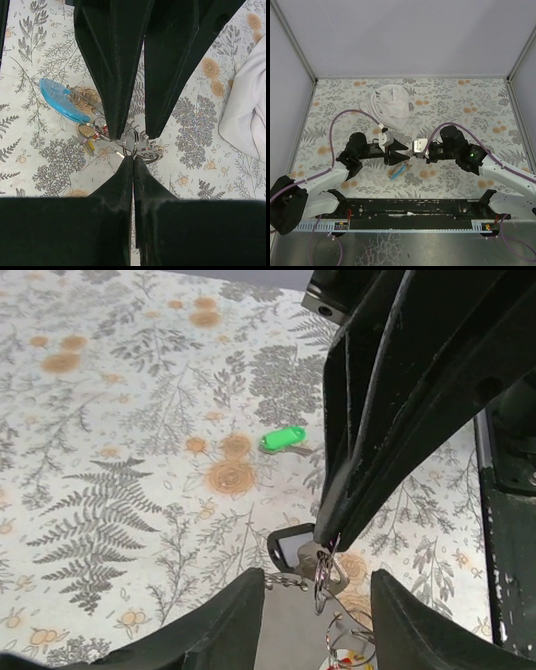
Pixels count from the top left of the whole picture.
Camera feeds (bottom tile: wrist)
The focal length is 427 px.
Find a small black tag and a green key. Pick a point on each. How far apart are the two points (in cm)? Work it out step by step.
Small black tag: pixel (291, 547), depth ≈ 17.8 cm
Green key: pixel (281, 438), depth ≈ 42.1 cm
Difference across the image ≈ 9.9 cm
Depth difference = 42.1 − 17.8 = 24.3 cm
Straight-line distance = √(difference across the image² + depth difference²) = √(9.9² + 24.3²) = 26.2 cm
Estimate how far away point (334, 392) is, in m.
0.172
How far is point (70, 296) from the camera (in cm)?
55.5
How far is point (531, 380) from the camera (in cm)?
39.9
